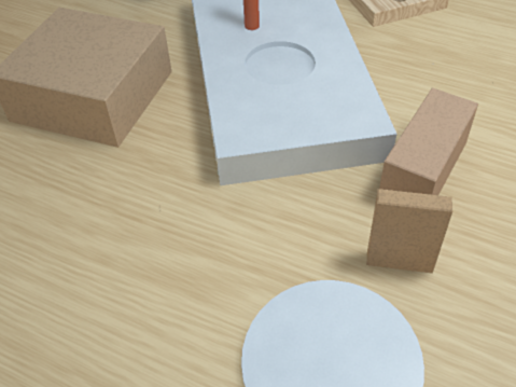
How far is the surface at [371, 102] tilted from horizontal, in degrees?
Around 0°
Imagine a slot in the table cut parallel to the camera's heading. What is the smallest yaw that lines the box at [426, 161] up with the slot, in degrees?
Around 34°
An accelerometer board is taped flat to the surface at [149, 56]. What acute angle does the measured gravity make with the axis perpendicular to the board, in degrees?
Around 89°
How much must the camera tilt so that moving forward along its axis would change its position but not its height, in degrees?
Around 50°
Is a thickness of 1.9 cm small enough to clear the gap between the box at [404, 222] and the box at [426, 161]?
Yes
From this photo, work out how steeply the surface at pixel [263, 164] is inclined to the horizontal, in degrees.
Around 90°
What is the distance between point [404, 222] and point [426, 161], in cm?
Around 5.7 cm
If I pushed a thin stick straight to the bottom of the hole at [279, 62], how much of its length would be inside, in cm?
Around 0.5 cm
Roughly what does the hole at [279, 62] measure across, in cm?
Around 5.5 cm
